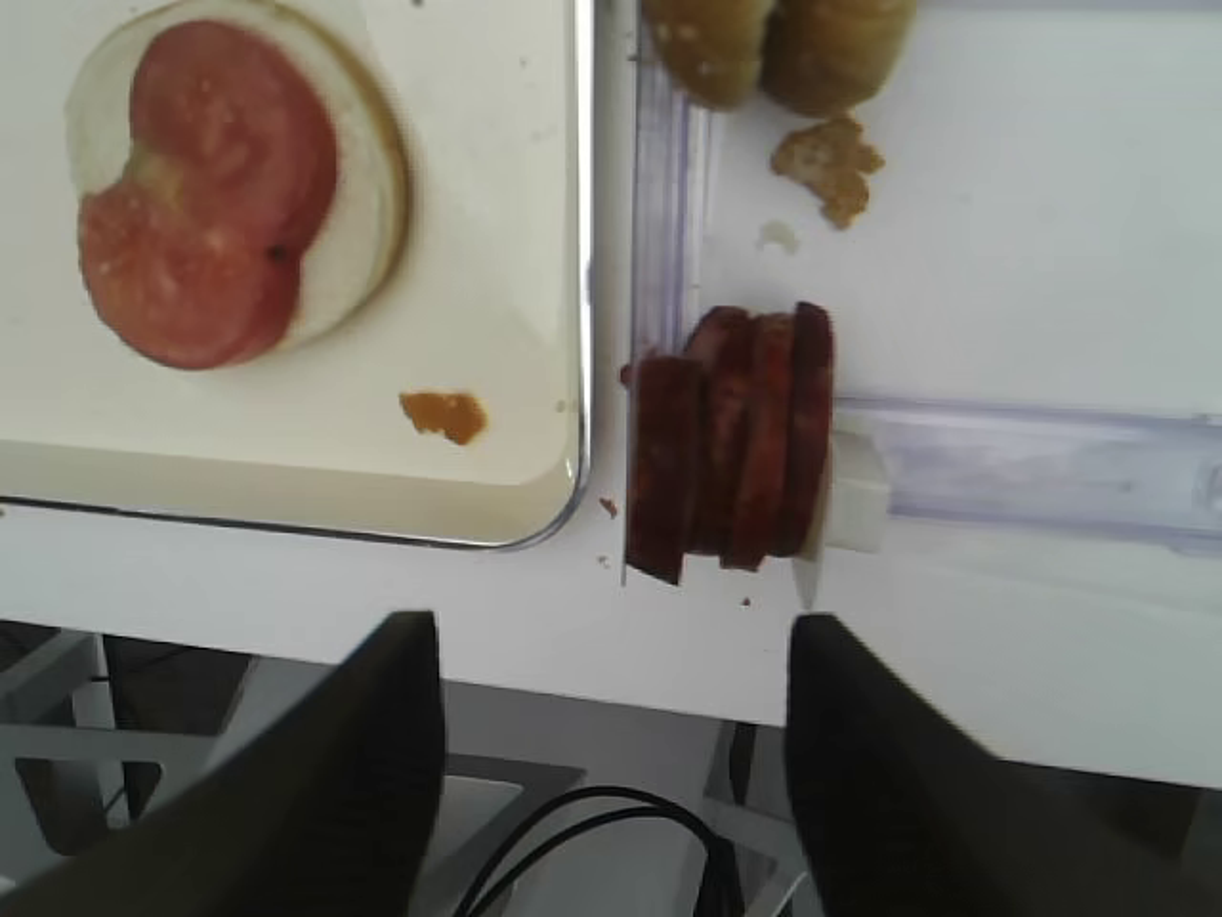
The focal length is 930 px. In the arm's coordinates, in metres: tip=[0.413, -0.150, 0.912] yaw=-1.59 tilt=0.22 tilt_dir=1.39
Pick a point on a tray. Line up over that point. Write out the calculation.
Tray: pixel (291, 440)
Spot straight below the gripper: (692, 473)
Gap right in the picture ≈ -0.130 m
Gap up in the picture ≈ -0.028 m (measured in the arm's xy plane; from this camera angle, the point appears above the landing spot)
Picture right, in the arm's axes = (cos(yaw), sin(yaw)) = (cos(-1.59), sin(-1.59)) = (-0.019, -1.000)
Picture up, in the arm's axes = (-sin(yaw), cos(yaw)) = (1.000, -0.019)
Move = gap right × picture right + gap up × picture up = -0.130 × (-0.019, -1.000) + (-0.028) × (1.000, -0.019) = (-0.026, 0.131) m
Target = tip + move = (0.413, -0.150) + (-0.026, 0.131) = (0.387, -0.019) m
Length of the move = √((-0.026)² + 0.131²) = 0.134 m
Lined up before moving (within 0.02 m)? 0.134 ≥ 0.02, so no
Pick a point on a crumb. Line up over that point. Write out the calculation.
Crumb: pixel (825, 157)
Spot straight below the gripper: (692, 473)
Gap right in the picture ≈ 0.021 m
Gap up in the picture ≈ 0.057 m
Picture right, in the arm's axes = (cos(yaw), sin(yaw)) = (cos(-1.59), sin(-1.59)) = (-0.019, -1.000)
Picture up, in the arm's axes = (-sin(yaw), cos(yaw)) = (1.000, -0.019)
Move = gap right × picture right + gap up × picture up = 0.021 × (-0.019, -1.000) + 0.057 × (1.000, -0.019) = (0.057, -0.022) m
Target = tip + move = (0.413, -0.150) + (0.057, -0.022) = (0.470, -0.172) m
Length of the move = √(0.057² + (-0.022)²) = 0.061 m
Lined up before moving (within 0.02 m)? 0.061 ≥ 0.02, so no
